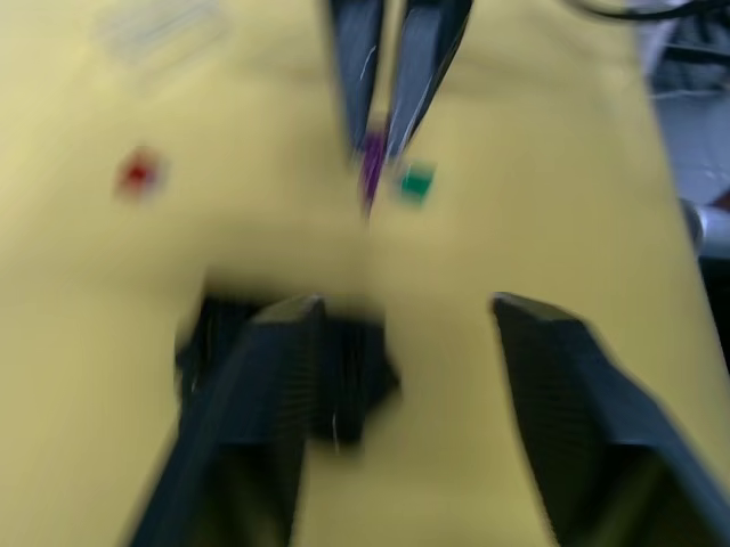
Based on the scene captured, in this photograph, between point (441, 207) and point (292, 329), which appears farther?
point (441, 207)

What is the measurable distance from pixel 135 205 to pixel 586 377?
215mm

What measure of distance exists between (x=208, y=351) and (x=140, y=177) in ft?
0.405

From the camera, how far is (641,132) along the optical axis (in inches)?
9.61

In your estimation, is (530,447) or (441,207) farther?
(441,207)

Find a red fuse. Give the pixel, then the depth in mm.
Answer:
(138,173), 228 mm

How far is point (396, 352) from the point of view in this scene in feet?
0.542

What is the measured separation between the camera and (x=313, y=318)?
85 mm

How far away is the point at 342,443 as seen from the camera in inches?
5.52

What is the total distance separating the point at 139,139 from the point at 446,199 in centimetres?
16.8

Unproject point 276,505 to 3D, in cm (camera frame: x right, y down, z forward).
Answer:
(-1.3, 3.5, 6.4)

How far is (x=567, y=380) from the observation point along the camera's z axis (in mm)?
65

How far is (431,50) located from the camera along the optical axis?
9.8cm

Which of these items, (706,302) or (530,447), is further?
(706,302)

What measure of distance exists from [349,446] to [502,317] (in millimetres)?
73

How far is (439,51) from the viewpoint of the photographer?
9.8 centimetres

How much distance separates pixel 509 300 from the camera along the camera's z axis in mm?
97

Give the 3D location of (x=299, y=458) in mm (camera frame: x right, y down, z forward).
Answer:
(-10, 31, 71)
